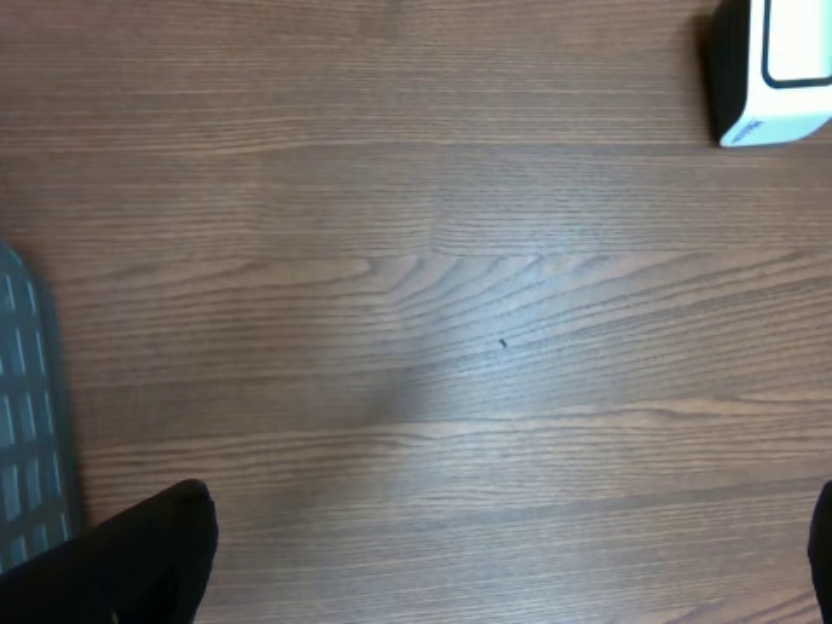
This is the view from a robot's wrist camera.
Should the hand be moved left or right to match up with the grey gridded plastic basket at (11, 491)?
Left.
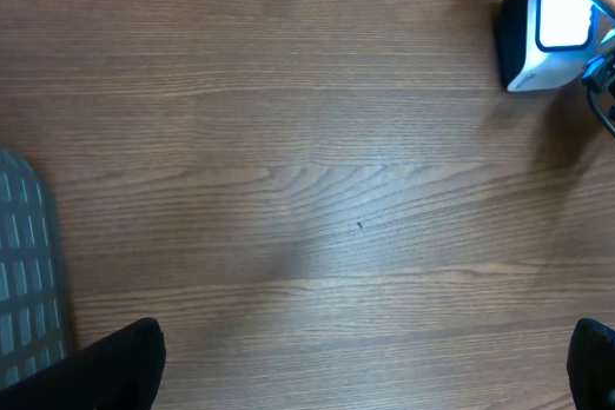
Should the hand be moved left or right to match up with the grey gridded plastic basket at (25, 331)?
Left.
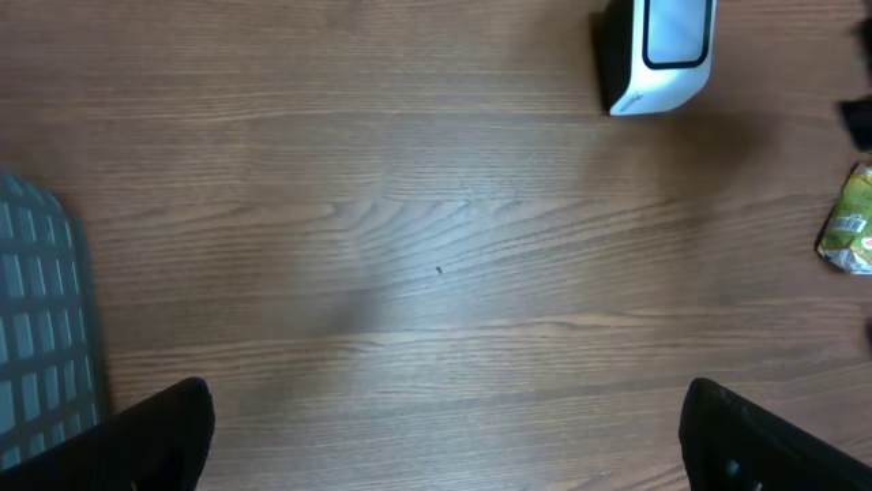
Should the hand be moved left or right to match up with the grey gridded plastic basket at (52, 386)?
Left.
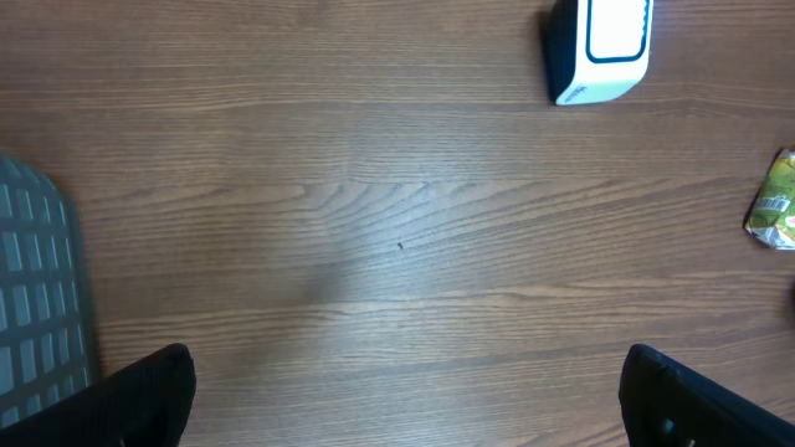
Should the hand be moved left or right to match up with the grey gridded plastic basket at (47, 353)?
Left.
